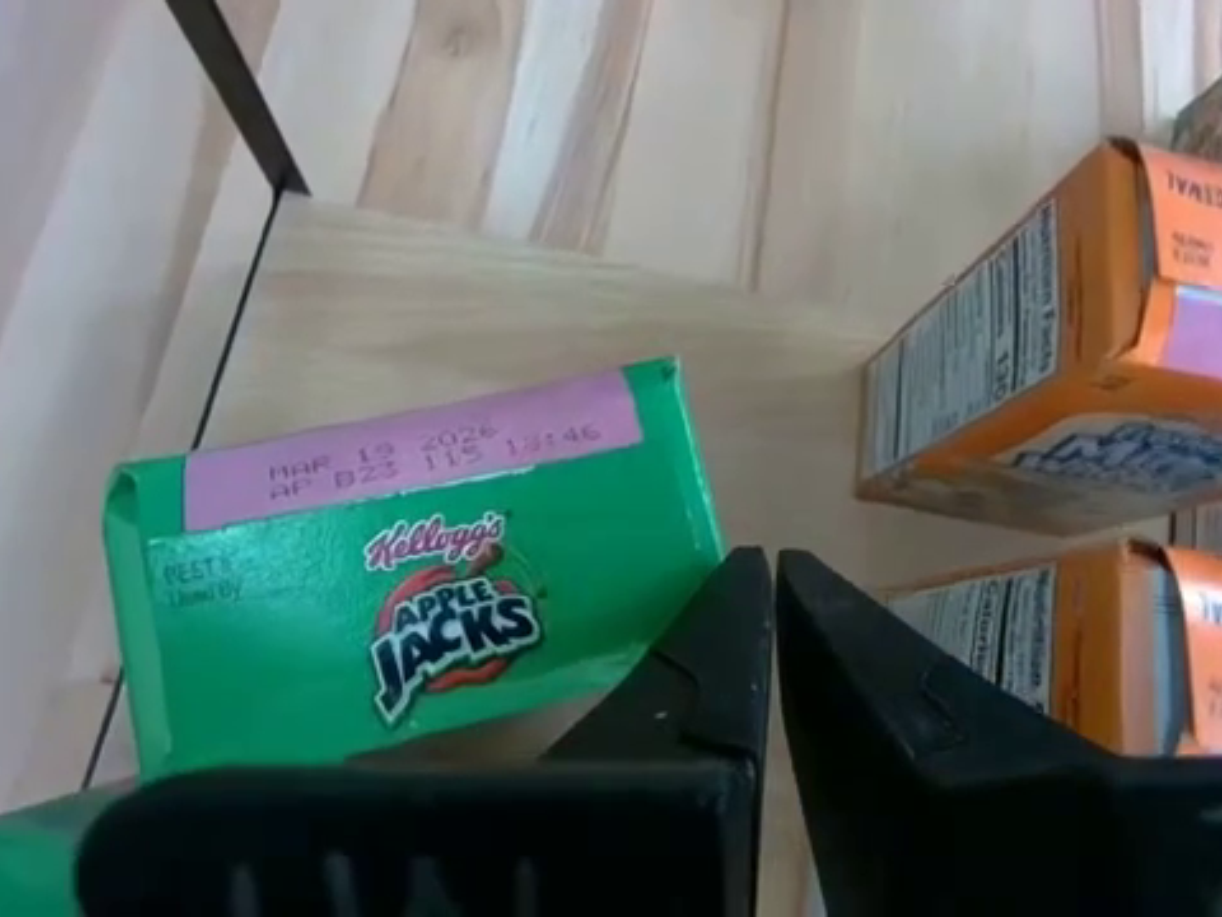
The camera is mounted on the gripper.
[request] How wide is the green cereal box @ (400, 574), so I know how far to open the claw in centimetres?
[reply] 3.8
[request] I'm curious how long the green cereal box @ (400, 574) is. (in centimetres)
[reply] 7.1
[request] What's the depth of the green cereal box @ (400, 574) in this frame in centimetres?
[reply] 10.0
